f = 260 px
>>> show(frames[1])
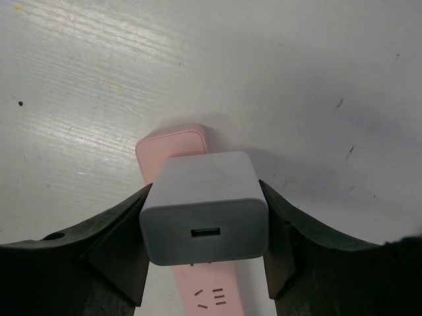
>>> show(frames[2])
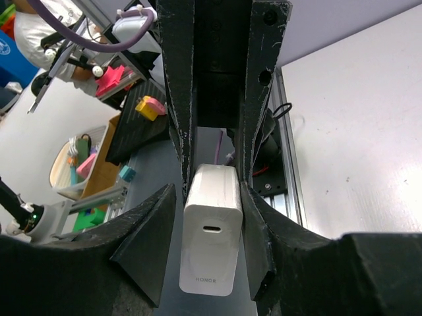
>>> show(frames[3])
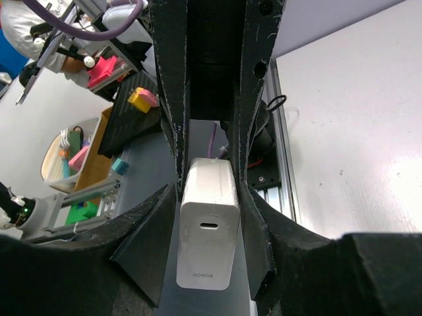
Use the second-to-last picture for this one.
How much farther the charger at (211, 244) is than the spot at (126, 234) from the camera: 5.3 cm.
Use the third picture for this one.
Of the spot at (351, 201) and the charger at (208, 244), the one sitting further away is the spot at (351, 201).
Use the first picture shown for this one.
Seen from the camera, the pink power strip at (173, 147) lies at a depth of 15.9 cm.
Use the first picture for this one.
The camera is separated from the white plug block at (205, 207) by 10.4 cm.
